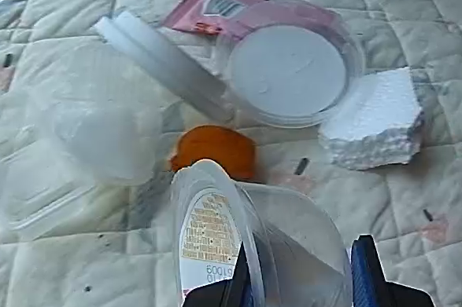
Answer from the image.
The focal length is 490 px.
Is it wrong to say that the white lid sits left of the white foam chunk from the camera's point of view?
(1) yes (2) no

2

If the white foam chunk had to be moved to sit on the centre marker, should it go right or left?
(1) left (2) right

1

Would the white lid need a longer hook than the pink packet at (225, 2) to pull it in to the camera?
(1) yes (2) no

2

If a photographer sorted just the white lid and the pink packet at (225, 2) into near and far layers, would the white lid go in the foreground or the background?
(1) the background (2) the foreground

2

